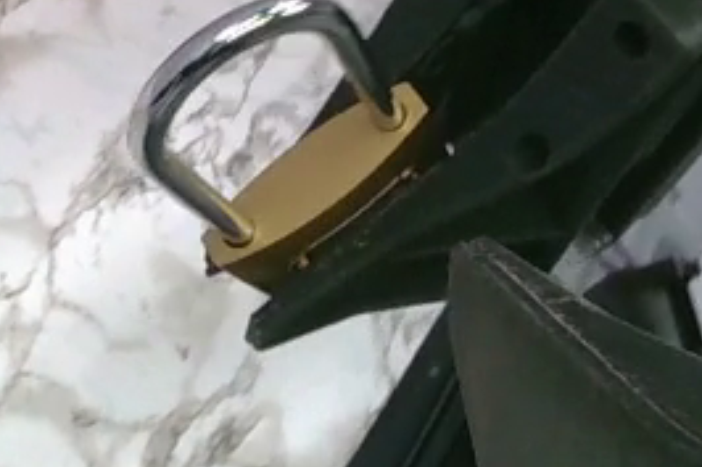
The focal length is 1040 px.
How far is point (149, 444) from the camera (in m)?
0.500
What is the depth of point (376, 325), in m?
0.620
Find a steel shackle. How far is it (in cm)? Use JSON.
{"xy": [259, 22], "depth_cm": 16.9}
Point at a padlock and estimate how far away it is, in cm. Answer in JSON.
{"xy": [259, 233], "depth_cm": 22.6}
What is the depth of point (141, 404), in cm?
50.8
